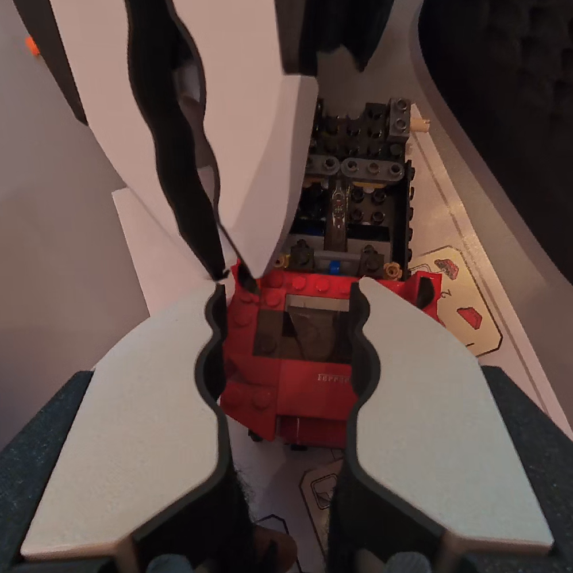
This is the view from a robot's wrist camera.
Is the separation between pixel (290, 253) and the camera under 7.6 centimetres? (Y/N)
N
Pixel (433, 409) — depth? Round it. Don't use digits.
Eight centimetres
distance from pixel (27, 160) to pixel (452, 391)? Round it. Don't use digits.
Eighteen centimetres
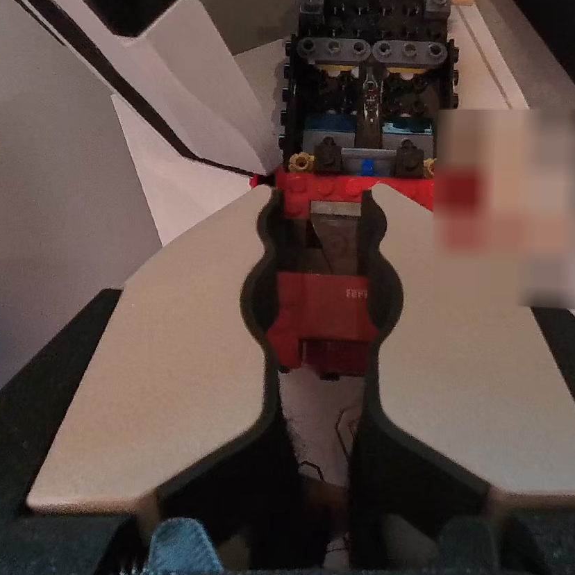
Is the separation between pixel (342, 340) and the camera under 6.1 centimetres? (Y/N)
N
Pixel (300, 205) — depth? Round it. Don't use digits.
Fifteen centimetres
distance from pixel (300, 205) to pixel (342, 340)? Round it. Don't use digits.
Four centimetres
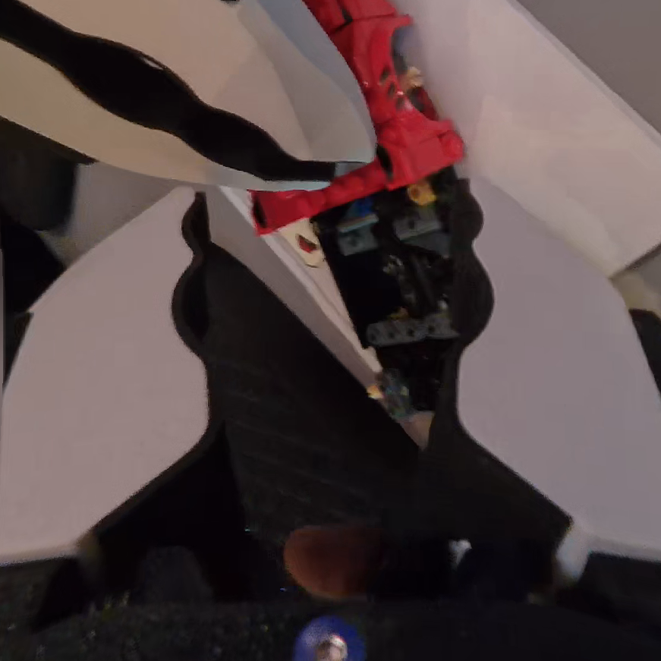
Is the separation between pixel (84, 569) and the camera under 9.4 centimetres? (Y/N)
Y
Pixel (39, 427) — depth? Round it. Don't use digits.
Eight centimetres
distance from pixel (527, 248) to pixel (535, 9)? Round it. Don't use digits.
Seven centimetres
